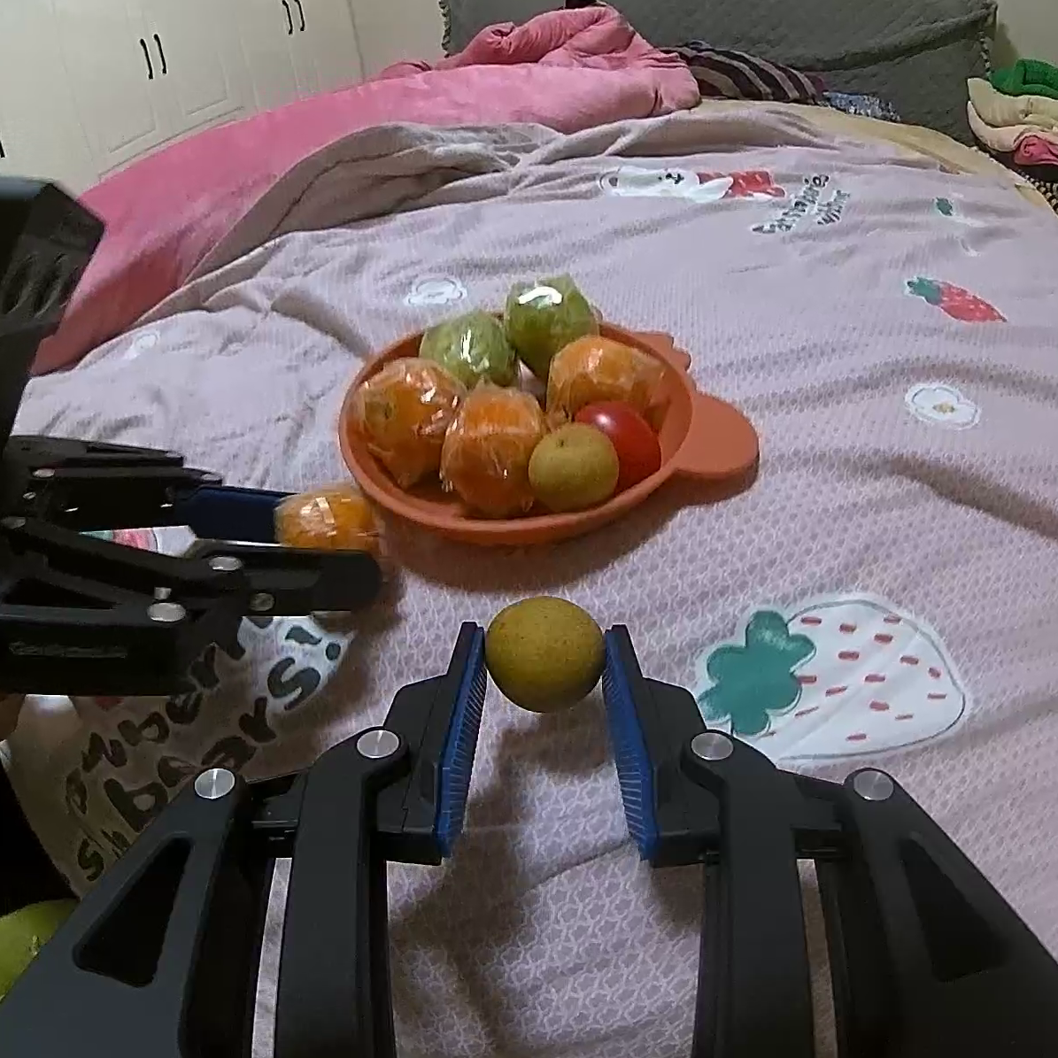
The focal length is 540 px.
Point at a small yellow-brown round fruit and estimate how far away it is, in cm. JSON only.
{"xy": [545, 652], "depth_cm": 10.9}
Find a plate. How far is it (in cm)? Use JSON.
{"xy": [714, 448], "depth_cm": 16.6}
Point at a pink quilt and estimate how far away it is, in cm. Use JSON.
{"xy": [380, 99], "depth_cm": 46.7}
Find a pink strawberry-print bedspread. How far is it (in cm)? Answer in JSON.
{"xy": [904, 501], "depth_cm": 15.2}
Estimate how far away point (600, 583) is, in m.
0.156
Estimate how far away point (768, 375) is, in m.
0.210
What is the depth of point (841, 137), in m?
0.583
